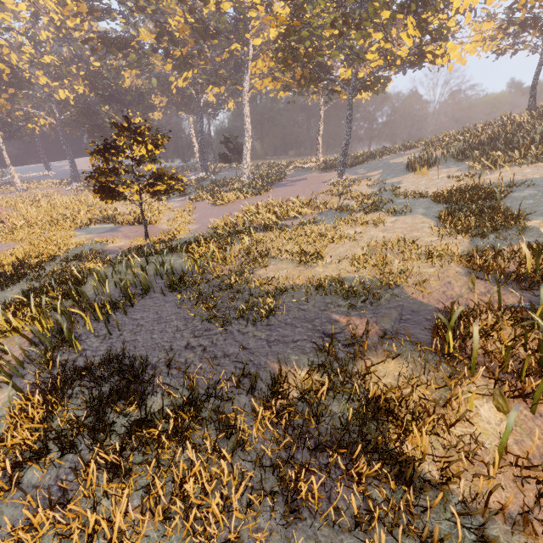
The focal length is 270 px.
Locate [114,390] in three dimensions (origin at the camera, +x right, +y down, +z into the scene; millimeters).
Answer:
(-3209, 2430, 5535)

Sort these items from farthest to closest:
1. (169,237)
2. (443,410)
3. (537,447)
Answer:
(169,237), (443,410), (537,447)

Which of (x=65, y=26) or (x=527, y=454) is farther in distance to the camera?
(x=65, y=26)

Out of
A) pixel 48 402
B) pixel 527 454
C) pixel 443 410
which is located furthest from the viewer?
pixel 48 402

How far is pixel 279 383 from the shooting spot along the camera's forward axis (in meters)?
5.09

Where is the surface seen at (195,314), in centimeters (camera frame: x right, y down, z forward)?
(-231, 130, 825)

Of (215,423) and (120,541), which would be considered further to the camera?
(215,423)

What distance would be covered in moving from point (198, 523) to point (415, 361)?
427cm

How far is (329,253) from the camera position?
35.5 ft

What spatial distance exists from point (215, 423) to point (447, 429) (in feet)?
11.6

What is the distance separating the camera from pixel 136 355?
6930 mm

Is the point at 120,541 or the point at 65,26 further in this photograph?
the point at 65,26

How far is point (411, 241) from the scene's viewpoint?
10.2 meters

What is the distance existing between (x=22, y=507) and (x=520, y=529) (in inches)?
258

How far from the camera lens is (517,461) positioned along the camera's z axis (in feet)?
10.8

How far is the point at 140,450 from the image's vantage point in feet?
14.6

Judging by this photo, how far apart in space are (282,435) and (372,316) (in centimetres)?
359

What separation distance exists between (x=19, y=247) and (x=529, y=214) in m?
28.5

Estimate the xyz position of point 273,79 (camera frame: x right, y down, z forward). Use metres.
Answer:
(0.25, -22.94, 32.41)

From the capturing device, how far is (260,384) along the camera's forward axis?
5363 mm

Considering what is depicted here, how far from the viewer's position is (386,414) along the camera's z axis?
13.5ft

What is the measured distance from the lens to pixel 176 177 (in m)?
18.4

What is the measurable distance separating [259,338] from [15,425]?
4944mm
